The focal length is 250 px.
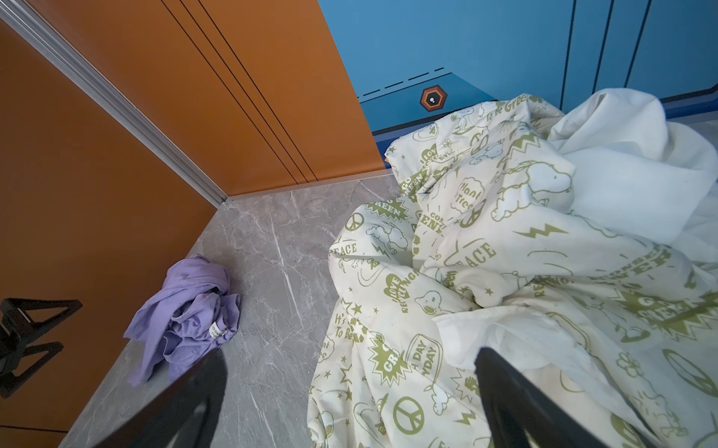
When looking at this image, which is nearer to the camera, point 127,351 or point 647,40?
point 647,40

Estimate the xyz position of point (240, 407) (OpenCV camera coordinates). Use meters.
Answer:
(-0.166, 0.269, 0.379)

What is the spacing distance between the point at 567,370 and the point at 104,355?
0.90 meters

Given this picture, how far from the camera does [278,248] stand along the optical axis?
22.28 inches

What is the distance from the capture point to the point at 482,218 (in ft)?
0.69

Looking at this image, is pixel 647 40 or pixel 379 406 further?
pixel 647 40

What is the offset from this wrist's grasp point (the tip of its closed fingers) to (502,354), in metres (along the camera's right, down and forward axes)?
(0.133, 0.061, 0.124)

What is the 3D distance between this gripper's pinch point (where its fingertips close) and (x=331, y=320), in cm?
30.8

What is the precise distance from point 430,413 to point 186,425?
255 millimetres

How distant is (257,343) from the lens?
436mm

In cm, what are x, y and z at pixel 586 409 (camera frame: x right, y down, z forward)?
(18.0, 13.8, 19.2)

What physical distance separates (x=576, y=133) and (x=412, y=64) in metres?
0.26

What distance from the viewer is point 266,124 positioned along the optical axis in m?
0.60

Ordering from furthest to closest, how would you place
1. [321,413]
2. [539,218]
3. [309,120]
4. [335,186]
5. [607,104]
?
[335,186] → [309,120] → [321,413] → [607,104] → [539,218]

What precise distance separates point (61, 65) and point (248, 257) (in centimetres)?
58.8

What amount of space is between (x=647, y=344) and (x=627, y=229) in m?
0.08

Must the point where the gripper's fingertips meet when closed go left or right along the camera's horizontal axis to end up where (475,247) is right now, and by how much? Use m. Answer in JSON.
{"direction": "right", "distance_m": 0.107}

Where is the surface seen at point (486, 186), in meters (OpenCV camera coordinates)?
(0.136, -0.029, 0.253)

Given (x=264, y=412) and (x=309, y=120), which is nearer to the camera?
(x=264, y=412)

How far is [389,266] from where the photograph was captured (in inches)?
11.45

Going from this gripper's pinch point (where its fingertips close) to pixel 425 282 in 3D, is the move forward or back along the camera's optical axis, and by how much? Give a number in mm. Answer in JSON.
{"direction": "forward", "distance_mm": 171}

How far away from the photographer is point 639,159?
0.21 metres

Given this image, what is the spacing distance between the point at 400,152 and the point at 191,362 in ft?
1.74

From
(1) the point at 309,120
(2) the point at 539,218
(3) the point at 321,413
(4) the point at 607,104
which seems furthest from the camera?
(1) the point at 309,120

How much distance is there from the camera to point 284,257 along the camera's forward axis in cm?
54.2

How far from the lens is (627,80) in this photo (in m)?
0.36

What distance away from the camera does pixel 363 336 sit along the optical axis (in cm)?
31.5
